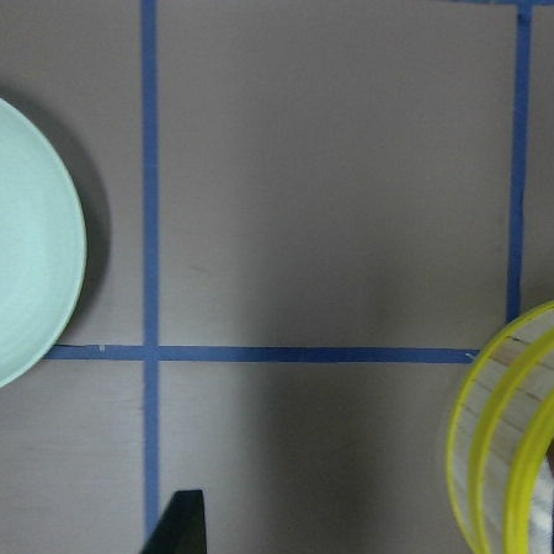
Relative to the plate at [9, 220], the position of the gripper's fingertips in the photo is lower.
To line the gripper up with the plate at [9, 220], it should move 219mm to the left and 84mm up.
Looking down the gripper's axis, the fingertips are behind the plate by 215mm.
